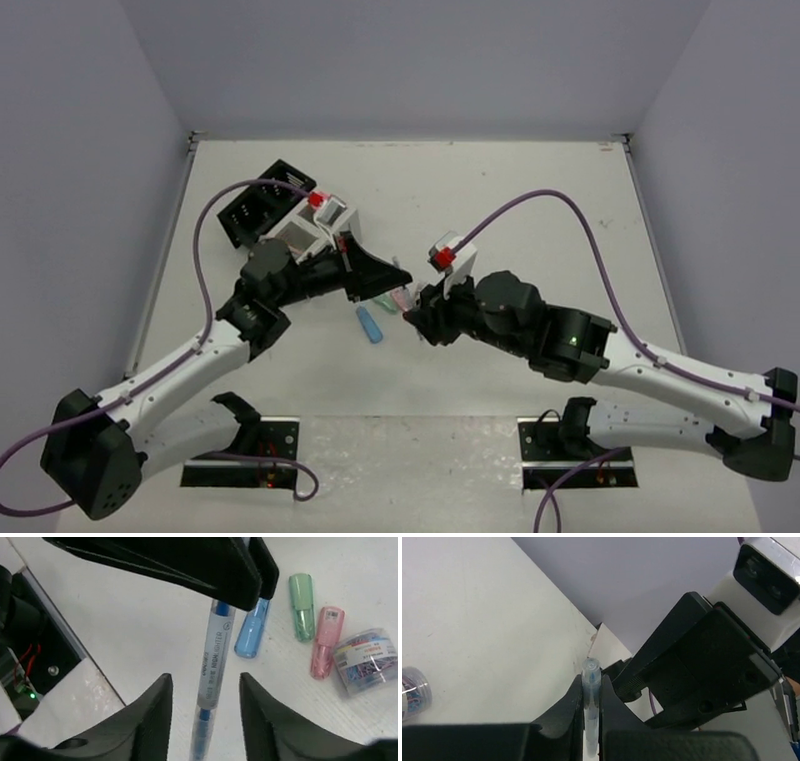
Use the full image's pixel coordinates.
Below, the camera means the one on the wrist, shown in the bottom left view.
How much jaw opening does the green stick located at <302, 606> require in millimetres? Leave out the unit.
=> 24
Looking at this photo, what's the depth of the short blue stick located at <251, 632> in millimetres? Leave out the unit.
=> 391
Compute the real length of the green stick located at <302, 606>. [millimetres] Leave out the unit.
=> 85
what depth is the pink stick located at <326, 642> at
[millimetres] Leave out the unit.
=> 370
